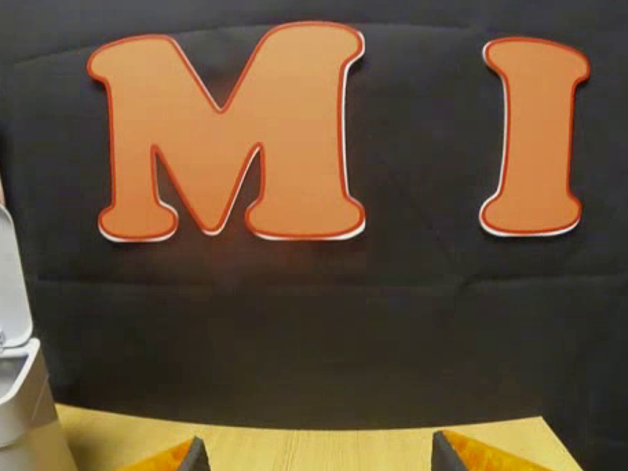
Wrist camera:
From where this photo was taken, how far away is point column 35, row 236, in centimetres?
61.5 centimetres
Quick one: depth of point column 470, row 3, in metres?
0.494 metres
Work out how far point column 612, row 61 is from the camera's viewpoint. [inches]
19.5 inches
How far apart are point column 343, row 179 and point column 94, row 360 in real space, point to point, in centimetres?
53.8 centimetres
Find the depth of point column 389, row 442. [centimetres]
64.3 centimetres
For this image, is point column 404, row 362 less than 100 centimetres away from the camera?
Yep
